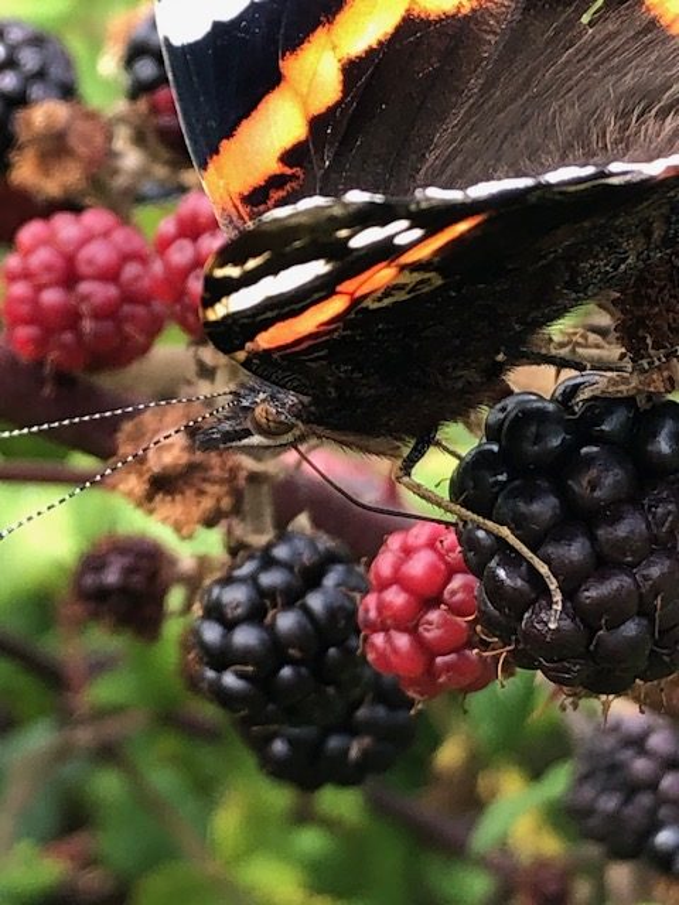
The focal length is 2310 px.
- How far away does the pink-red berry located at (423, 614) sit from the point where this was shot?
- 15.2 cm.
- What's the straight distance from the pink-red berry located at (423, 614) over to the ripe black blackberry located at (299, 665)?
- 1.4 cm.
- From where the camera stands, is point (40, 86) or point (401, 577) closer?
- Point (401, 577).
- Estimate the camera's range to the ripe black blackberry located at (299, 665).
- 16.1 cm.
